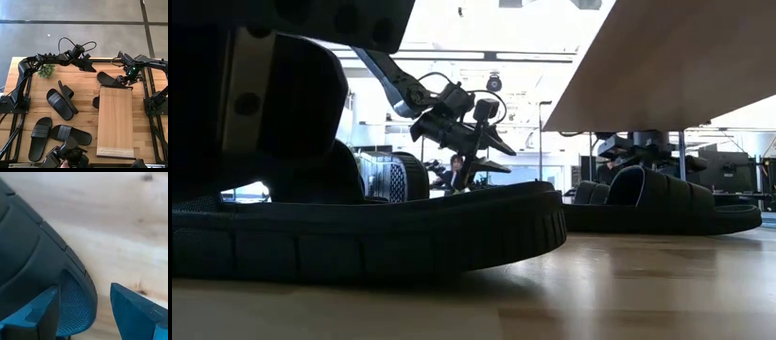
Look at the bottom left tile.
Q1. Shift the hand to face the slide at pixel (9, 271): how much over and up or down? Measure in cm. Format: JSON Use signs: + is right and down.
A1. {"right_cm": -5.4, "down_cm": -1.0}

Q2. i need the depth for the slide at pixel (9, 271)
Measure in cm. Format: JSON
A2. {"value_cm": 11.2}

